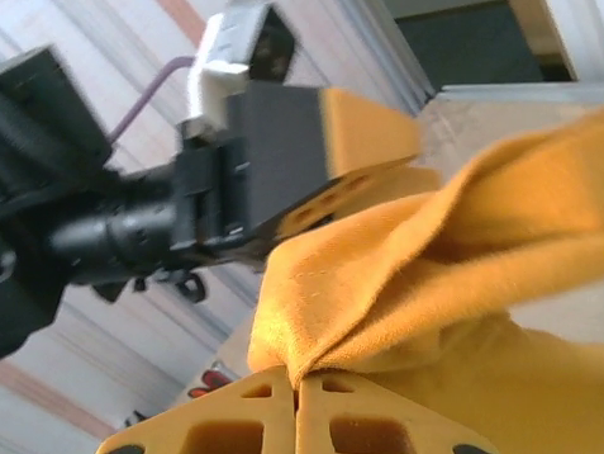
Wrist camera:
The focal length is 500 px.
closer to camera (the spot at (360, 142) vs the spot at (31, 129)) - The spot at (360, 142)
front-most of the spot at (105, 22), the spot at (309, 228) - The spot at (309, 228)
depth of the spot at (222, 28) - 24.6 centimetres
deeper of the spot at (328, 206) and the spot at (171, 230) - The spot at (171, 230)
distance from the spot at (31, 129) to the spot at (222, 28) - 10.2 centimetres
